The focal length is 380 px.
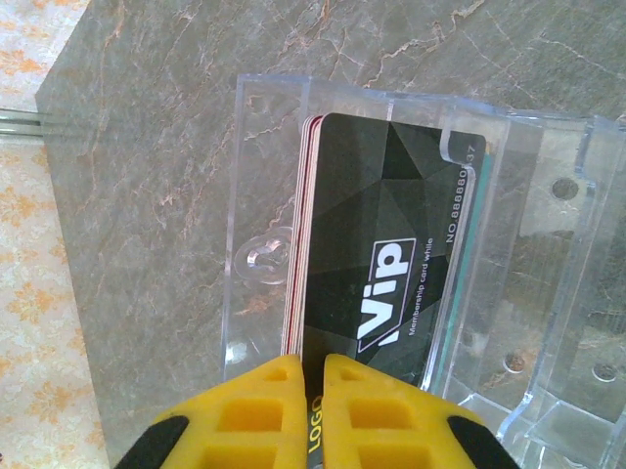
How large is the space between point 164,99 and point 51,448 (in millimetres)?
526

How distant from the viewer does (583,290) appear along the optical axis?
0.14m

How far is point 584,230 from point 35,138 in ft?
2.30

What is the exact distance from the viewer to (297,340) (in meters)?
0.08

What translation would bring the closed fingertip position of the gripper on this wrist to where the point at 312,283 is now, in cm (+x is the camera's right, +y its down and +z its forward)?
(-0.1, -2.4, -1.3)

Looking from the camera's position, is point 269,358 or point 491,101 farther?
point 269,358

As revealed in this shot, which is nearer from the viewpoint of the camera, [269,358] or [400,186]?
[400,186]

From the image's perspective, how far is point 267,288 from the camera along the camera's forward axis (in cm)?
24.9

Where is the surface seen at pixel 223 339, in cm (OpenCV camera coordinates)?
(-7.1, 8.2, 28.9)

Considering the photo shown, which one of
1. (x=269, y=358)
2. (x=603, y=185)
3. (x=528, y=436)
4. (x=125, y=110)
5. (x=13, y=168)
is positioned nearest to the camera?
(x=603, y=185)

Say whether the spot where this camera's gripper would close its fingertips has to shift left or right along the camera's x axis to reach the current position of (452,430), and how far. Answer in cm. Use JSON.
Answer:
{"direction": "right", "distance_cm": 2.1}

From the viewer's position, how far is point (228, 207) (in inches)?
10.45

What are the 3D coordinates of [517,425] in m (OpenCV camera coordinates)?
(0.083, 0.080, 0.157)

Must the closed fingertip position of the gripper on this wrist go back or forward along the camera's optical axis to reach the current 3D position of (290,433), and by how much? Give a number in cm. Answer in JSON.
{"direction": "back", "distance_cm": 3.4}

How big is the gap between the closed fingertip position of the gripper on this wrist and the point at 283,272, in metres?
0.15

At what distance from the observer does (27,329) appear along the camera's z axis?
1.745 feet

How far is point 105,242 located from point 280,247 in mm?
277

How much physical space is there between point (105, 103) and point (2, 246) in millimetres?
313

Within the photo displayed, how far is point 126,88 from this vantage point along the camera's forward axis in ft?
1.12

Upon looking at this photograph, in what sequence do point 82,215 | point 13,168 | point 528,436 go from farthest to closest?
point 13,168, point 82,215, point 528,436

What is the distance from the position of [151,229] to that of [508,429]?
1.005 ft

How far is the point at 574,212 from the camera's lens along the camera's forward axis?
13.5 cm

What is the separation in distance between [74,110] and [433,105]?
429mm

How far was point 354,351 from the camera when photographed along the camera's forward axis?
95 mm

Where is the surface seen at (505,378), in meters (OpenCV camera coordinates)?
(0.078, 0.061, 0.158)

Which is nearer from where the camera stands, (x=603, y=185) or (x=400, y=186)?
(x=400, y=186)

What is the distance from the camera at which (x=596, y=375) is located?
13.7 centimetres
